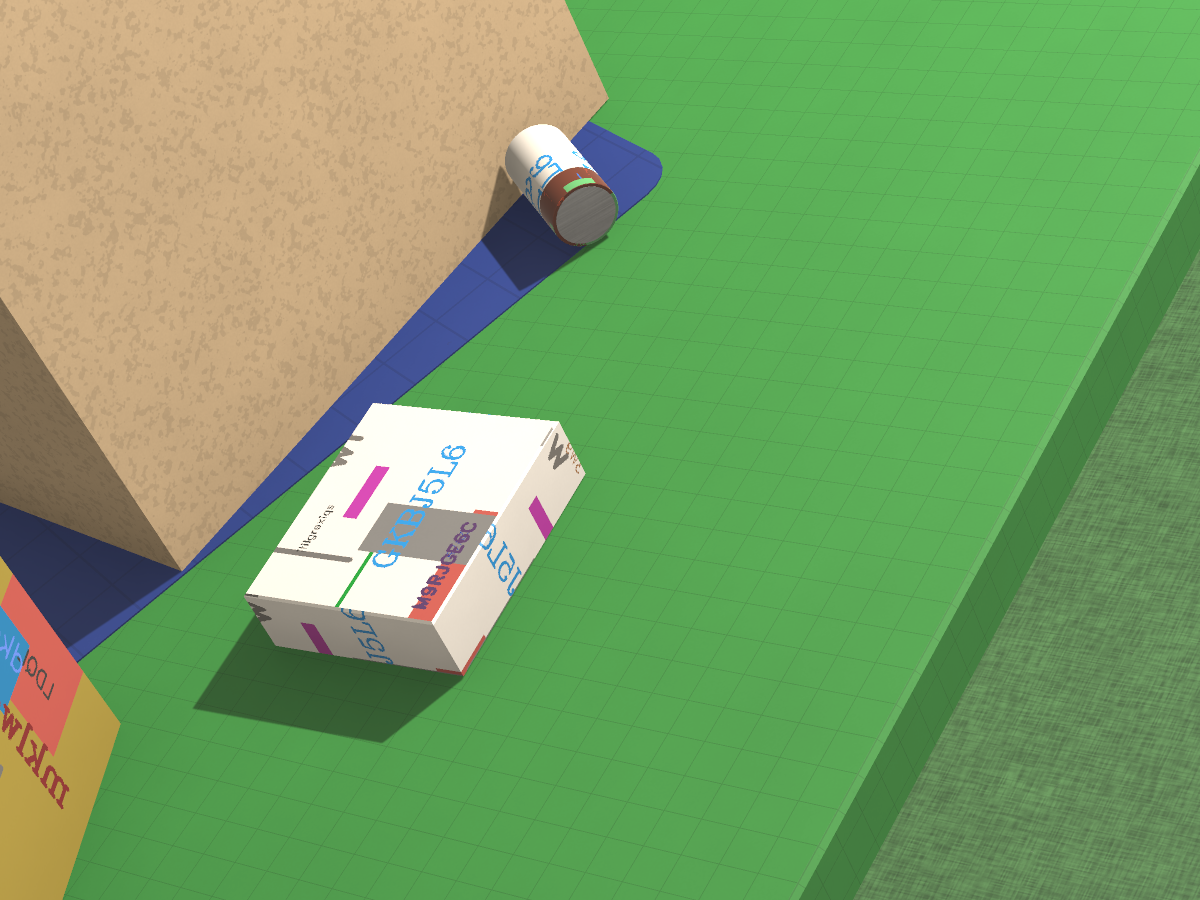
I'm trying to figure out if the battery at 561,185 or the surface at 807,837 is closer to the camera. Which? The surface at 807,837.
I'm trying to figure out if the box at 417,537 or the surface at 1178,508 is closer to the camera. Which? The box at 417,537.
I'm trying to figure out if the surface at 491,185 or the surface at 544,721 is closer to the camera. Which? The surface at 544,721.
Tell me how far into the scene the surface at 920,242 sits, measured from the camera. Write numbers in words. One hundred one centimetres.
Estimate how far from the lens the surface at 113,57 is. Write numbers in words. Ninety-five centimetres.
Distance, the surface at 209,241 to the surface at 807,837? Write numbers in words. Thirty-one centimetres.
